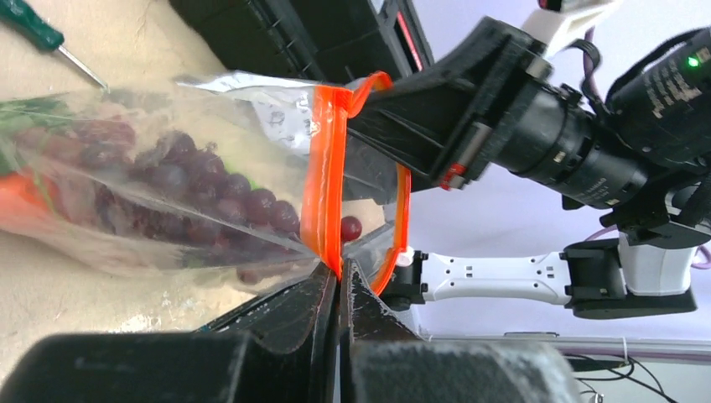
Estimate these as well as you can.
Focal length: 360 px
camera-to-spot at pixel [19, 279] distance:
25.5 cm.
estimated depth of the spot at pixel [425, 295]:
52.0 cm.
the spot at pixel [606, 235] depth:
66.6 cm.
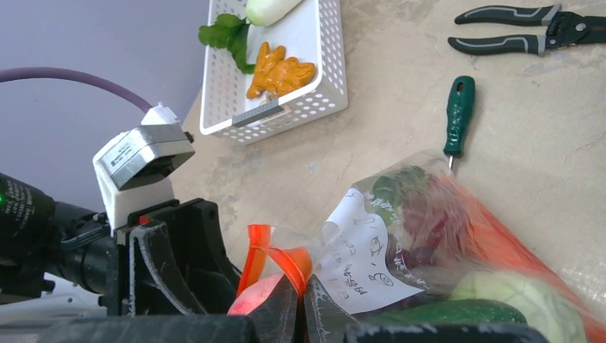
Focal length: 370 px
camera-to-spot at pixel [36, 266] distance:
25.8 cm.
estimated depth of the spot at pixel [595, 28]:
35.2 cm.
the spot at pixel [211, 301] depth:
27.4 cm.
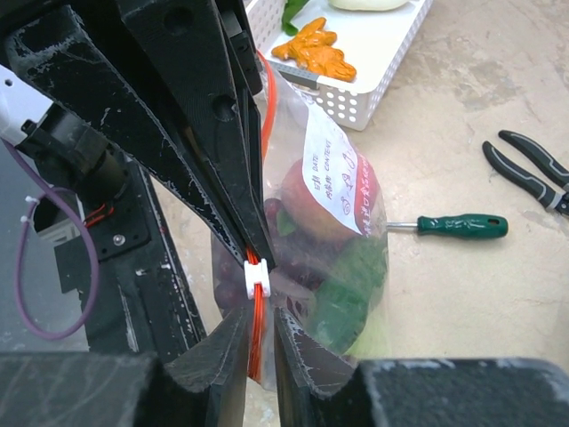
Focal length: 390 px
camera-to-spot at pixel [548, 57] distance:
53.1 cm.
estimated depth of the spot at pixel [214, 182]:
14.1 cm.
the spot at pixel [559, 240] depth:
41.2 cm.
